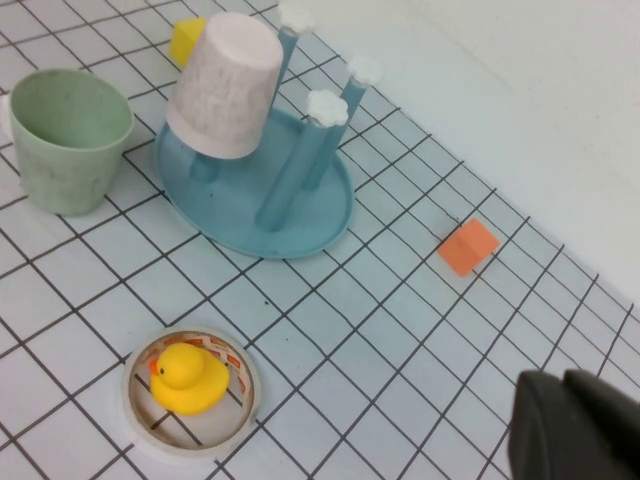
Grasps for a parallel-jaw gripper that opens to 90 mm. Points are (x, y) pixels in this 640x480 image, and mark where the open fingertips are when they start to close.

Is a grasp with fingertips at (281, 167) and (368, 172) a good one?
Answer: No

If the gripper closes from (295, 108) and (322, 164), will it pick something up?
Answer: Yes

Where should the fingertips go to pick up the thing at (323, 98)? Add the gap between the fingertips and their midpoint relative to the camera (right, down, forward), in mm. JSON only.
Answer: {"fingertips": [[280, 116], [344, 153]], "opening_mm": 54, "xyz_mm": [0, -82, 440]}

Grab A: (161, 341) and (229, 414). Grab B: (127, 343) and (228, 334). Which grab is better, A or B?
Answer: A

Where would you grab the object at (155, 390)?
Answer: [[132, 388], [236, 372]]

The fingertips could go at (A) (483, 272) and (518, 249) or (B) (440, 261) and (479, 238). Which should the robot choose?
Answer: B

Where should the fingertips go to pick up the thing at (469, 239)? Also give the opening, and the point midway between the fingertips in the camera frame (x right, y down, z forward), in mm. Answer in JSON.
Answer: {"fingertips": [[428, 225], [489, 289]], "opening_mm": 83, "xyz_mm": [140, 8, 580]}

